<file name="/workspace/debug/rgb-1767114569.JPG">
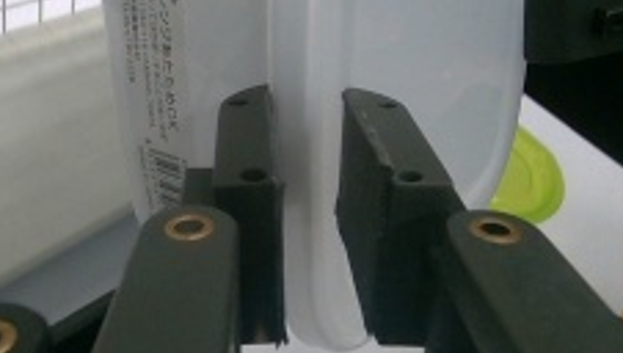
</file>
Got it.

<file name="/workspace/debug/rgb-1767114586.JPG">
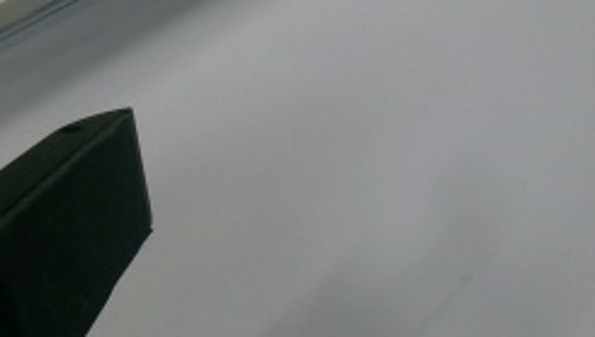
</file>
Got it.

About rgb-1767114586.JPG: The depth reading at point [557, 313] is 13.9 cm.
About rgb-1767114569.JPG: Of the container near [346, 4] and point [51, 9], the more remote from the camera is point [51, 9].
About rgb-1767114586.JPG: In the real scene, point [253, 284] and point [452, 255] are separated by 5.8 cm, point to point.
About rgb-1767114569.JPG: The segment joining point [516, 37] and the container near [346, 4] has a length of 11.4 cm.
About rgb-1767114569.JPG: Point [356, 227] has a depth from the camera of 9.8 cm.
